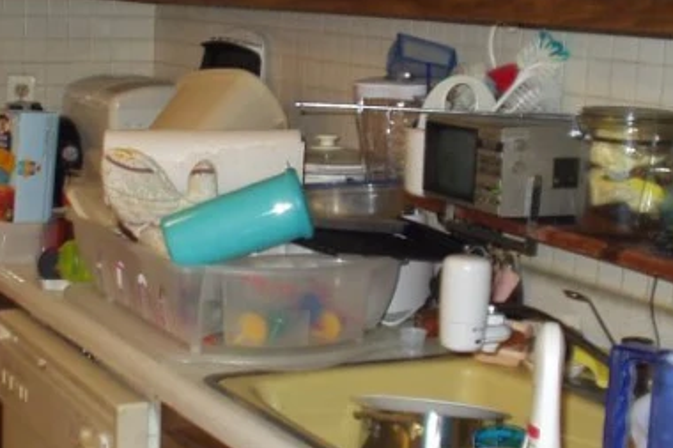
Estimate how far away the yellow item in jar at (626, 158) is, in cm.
189.0
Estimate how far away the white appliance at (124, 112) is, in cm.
304.7
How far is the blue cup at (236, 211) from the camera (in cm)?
207.6
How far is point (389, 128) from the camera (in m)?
2.434
